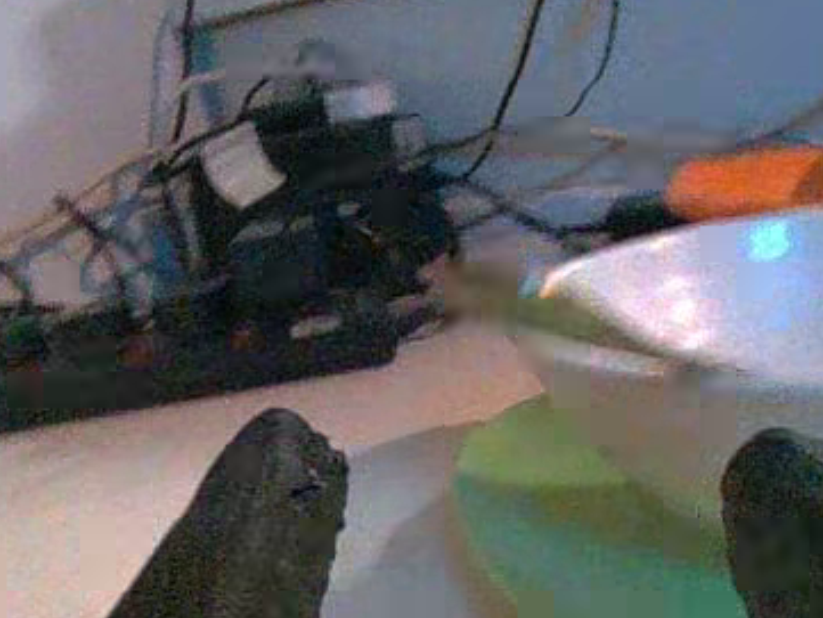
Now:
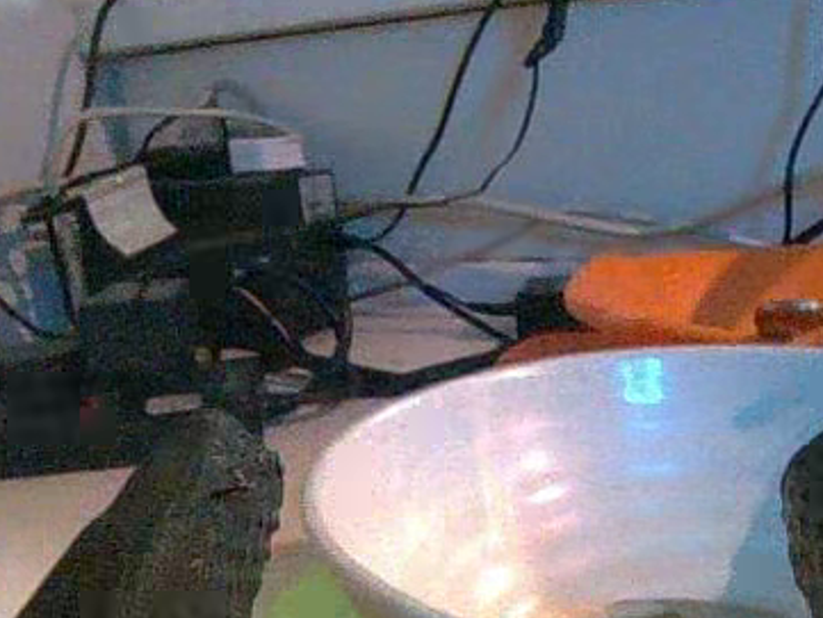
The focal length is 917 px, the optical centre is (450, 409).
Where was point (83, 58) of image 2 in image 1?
[179, 30]
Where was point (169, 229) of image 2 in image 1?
[279, 178]
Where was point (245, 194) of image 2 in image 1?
[343, 142]
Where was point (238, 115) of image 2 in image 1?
[326, 69]
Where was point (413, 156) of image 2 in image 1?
[496, 92]
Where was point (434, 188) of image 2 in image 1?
[519, 119]
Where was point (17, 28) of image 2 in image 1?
[117, 7]
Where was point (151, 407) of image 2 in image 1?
[296, 331]
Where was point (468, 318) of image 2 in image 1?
[562, 239]
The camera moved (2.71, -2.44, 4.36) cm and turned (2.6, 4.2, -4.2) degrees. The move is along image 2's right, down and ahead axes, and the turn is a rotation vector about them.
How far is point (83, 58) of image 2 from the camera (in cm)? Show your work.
In image 1: (179, 30)
Lens distortion: small
With the camera's turn undone = (179, 30) rotated by (-2.6, -4.2, 4.2) degrees = (137, 48)
Shift in x = 137 - 83 = 54 px
Pixels from centre = 137 - 450 = -313 px
Depth = (focal length * move right - pixels from centre * move ahead) / shift = (917 * 2.71 - (-313) * 4.36) / 54 = (2485.07 - (-1364.68)) / 54 = 3849.75 / 54 = 71.3 cm
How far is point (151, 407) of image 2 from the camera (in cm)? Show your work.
In image 1: (296, 331)
Lens distortion: small
With the camera's turn undone = (296, 331) rotated by (-2.6, -4.2, 4.2) degrees = (231, 358)
Shift in x = 231 - 151 = 80 px
Pixels from centre = 231 - 450 = -219 px
Depth = (focal length * move right - pixels from centre * move ahead) / shift = (917 * 2.71 - (-219) * 4.36) / 80 = (2485.07 - (-954.84)) / 80 = 3439.91 / 80 = 43.0 cm
